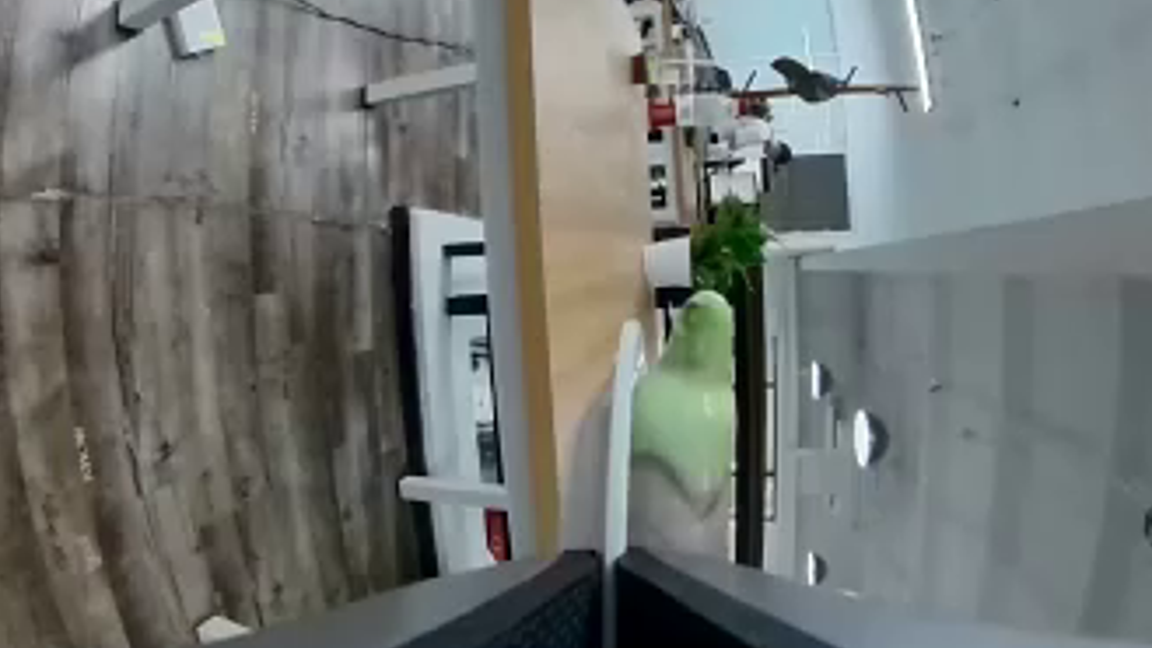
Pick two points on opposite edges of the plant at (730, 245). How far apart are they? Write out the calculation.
Real size: about 17.8 cm
Edge pixels: (693, 283), (757, 219)
Apparent size = sqrt((757 - 693)^2 + (283 - 219)^2) = 91 px
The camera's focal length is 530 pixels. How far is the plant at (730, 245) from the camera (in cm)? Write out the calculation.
Depth = focal length * real size / apparent size = 530 * 17.8 / 91 = 103.7 cm
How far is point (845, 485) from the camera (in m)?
6.642
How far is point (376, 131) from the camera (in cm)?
133.3
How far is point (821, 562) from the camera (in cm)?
687.3
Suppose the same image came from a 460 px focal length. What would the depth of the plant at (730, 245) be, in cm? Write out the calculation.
Depth = focal length * real size / apparent size = 460 * 17.8 / 91 = 90.0 cm
